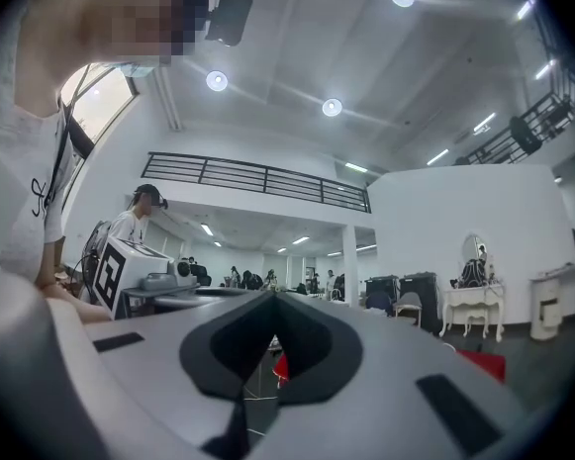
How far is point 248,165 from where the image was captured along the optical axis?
3.144 meters

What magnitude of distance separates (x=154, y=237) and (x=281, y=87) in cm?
522.3

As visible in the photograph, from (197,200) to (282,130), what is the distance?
2793 mm

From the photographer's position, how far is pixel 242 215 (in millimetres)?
3152

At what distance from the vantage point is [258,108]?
290.7cm

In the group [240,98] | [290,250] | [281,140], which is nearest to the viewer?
[240,98]

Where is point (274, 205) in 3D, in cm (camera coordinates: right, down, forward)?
(-26.3, -50.5, 300.7)

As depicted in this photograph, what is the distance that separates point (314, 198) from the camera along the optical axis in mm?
3428

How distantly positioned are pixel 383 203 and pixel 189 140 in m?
4.989

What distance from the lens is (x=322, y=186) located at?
11.638ft

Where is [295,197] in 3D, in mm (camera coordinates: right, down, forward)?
(176, -721, 3241)

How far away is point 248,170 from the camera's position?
3.131 metres

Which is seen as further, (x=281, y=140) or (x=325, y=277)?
(x=325, y=277)

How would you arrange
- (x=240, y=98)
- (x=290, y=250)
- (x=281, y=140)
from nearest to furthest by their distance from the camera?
(x=240, y=98) < (x=281, y=140) < (x=290, y=250)

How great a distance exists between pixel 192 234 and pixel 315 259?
4.860 meters

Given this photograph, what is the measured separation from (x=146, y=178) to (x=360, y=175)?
18.464 ft

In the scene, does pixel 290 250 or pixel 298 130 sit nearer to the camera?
pixel 298 130

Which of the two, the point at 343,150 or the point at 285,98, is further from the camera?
the point at 343,150

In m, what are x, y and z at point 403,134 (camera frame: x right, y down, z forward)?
(3.618, -2.911, 3.441)

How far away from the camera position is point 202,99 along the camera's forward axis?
2.436 metres

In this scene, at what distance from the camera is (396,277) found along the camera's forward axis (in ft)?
7.856

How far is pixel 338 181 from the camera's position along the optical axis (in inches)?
152.79

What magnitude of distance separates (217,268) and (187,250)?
135.9 cm
